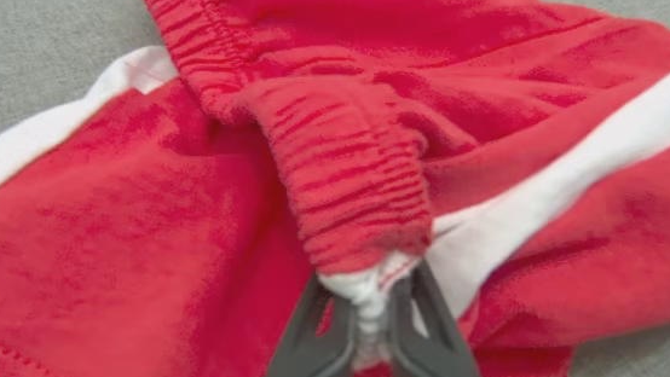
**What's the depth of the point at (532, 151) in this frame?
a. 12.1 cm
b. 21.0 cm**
a

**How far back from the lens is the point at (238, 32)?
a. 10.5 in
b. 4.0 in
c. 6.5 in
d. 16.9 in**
c

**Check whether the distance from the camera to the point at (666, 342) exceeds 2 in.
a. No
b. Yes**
b

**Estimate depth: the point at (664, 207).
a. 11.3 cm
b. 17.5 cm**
a

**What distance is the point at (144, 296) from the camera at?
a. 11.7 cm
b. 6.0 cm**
a

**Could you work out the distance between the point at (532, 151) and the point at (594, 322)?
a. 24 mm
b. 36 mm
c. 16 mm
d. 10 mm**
b

